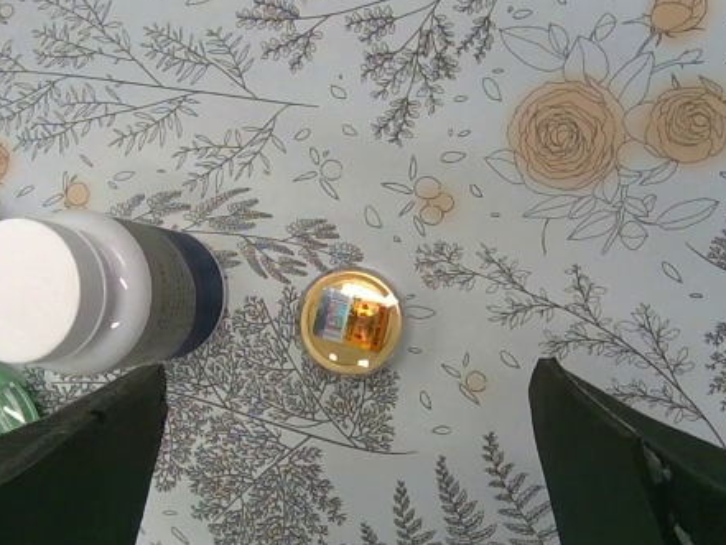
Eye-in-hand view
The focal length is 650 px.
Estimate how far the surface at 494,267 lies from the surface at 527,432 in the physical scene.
Straight line: 5.9 centimeters.
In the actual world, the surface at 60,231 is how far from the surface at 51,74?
Approximately 13.0 centimeters.
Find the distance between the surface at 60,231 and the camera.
Close to 16.9 centimeters.
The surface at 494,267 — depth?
I'd say 23.1 centimeters.
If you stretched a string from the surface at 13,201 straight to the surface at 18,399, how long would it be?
~8.2 centimeters
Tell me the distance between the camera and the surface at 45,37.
26.7 centimeters.
